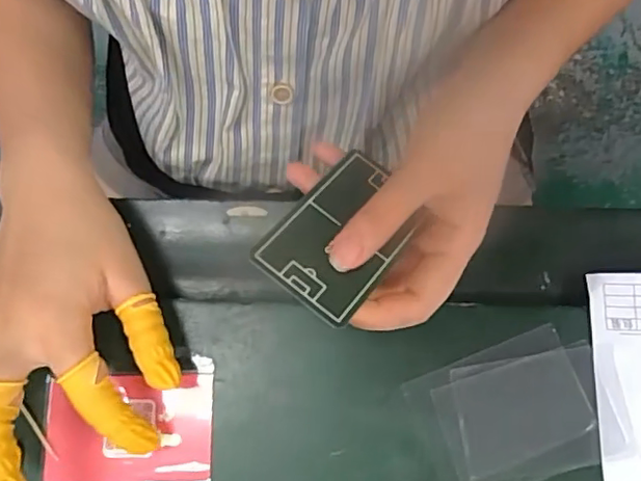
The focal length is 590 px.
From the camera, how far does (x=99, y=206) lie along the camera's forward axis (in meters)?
0.31

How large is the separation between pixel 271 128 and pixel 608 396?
24.2cm

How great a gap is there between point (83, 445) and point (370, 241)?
0.623 ft

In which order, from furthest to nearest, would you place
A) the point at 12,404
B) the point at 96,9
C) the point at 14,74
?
1. the point at 14,74
2. the point at 96,9
3. the point at 12,404

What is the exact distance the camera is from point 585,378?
0.30 metres

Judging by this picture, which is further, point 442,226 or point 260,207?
point 260,207

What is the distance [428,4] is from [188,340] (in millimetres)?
214

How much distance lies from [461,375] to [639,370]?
0.09m

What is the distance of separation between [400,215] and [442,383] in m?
0.10

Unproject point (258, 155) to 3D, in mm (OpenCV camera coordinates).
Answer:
(-39, -54, 372)

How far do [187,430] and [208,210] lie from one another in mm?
124

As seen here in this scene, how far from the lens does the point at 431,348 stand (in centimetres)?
31.3

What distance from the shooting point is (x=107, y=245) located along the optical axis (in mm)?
303

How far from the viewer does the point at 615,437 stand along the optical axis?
0.968ft

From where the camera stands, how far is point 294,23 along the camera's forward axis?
306 millimetres

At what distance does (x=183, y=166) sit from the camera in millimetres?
379

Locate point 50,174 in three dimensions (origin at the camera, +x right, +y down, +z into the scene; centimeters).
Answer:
(-14.0, -3.4, 31.0)

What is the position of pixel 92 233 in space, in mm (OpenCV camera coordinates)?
(-115, -4, 303)

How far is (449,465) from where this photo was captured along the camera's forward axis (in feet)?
0.98

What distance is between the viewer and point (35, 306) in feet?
0.92

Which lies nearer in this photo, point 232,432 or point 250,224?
point 232,432

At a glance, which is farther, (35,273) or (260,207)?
(260,207)

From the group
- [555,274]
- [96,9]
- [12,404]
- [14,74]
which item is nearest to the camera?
[12,404]
